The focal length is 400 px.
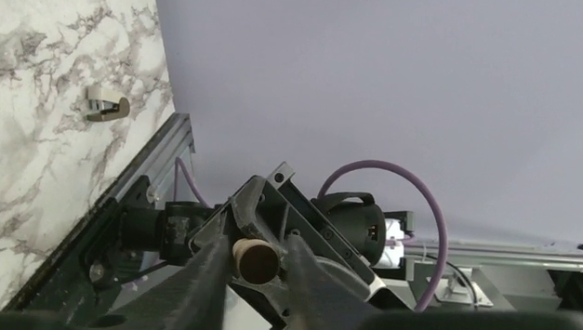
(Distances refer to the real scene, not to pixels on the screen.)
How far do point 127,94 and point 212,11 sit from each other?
0.748 feet

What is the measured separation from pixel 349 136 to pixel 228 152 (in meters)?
0.256

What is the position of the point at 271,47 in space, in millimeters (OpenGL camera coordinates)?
(-36, 209, -737)

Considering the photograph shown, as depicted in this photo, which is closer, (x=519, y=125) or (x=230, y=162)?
(x=519, y=125)

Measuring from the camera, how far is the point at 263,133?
825mm

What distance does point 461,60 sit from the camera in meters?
0.706

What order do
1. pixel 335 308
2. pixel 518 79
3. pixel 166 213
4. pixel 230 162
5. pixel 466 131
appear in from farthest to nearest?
1. pixel 230 162
2. pixel 466 131
3. pixel 518 79
4. pixel 166 213
5. pixel 335 308

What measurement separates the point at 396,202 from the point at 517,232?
0.280 metres

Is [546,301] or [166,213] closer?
[166,213]

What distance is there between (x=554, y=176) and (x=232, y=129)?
2.085 feet

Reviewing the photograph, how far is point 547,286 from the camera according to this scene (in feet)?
9.443

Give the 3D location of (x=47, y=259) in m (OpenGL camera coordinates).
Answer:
(-0.270, -0.105, -0.427)

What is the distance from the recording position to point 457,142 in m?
0.779

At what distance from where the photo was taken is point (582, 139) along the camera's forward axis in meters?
0.746

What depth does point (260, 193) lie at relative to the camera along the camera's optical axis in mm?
222

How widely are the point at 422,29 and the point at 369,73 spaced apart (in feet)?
0.363

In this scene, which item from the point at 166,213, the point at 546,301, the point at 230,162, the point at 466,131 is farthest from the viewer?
the point at 546,301

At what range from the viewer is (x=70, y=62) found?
1.502 feet

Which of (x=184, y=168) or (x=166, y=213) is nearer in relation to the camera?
(x=166, y=213)

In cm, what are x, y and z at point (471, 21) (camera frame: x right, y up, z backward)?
(29.1, 23.1, -67.6)

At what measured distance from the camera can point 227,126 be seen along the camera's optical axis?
828mm

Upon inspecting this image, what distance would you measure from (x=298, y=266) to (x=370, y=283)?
6.41 inches

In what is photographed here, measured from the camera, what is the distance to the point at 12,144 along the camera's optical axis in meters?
0.374
